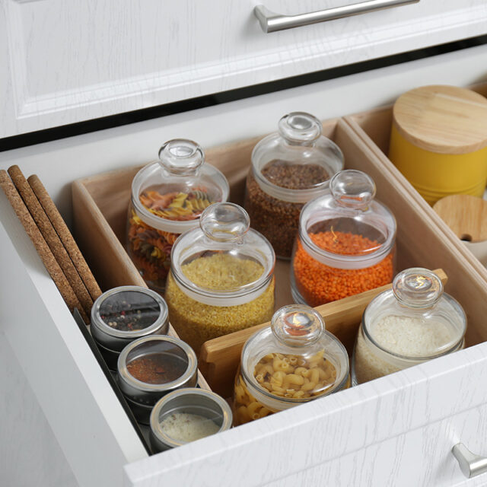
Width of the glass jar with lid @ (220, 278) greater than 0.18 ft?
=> Yes
